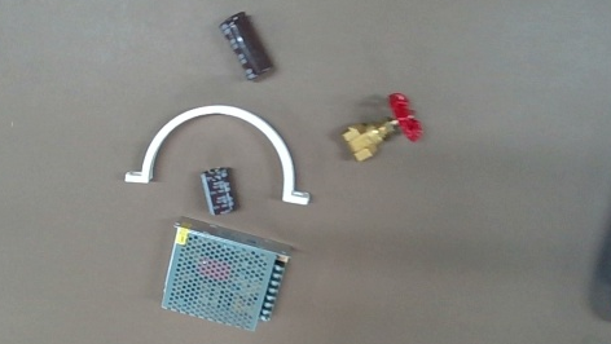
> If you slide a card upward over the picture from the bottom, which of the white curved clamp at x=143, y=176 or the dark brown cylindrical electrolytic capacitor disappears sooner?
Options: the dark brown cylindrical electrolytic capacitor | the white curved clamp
the white curved clamp
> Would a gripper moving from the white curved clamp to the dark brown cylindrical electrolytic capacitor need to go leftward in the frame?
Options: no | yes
no
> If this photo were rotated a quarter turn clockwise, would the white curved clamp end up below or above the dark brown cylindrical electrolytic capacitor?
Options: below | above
above
